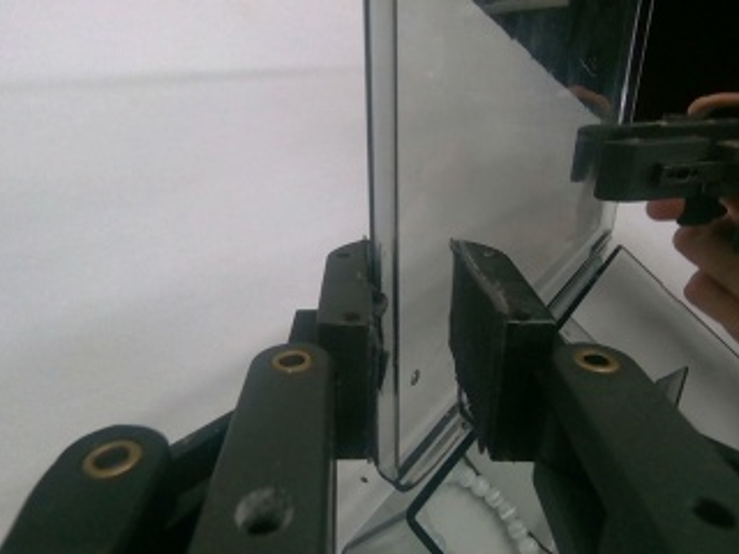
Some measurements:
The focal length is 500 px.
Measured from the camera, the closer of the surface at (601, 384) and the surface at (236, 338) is the surface at (601, 384).
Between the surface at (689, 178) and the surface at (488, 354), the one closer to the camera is the surface at (488, 354).
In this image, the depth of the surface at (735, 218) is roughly 246 mm.
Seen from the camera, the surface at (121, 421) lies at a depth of 125 mm.
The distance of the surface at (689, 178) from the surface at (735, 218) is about 73 mm.
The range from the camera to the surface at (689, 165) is 196 mm.
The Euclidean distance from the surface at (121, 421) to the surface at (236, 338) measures 42 mm.
